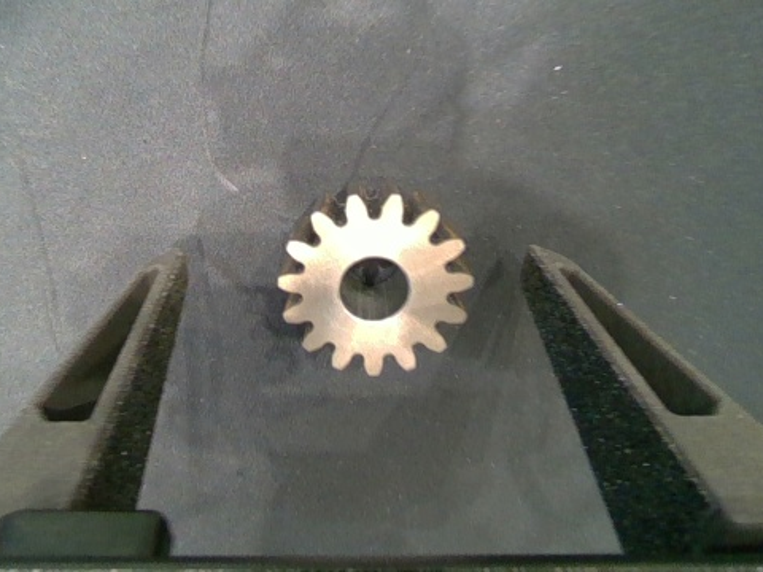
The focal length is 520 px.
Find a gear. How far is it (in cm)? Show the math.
Location: (372, 247)
Edges: (278, 285), (471, 285)
Apparent span = 471 - 278 = 193 px
Physical span ≈ 4.2 cm
Distance = focal length · physical span / apparent span = 520 · 4.2 / 193 = 11.3 cm
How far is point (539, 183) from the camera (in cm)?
12.6
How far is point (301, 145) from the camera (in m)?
0.128
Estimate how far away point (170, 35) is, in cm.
12.2
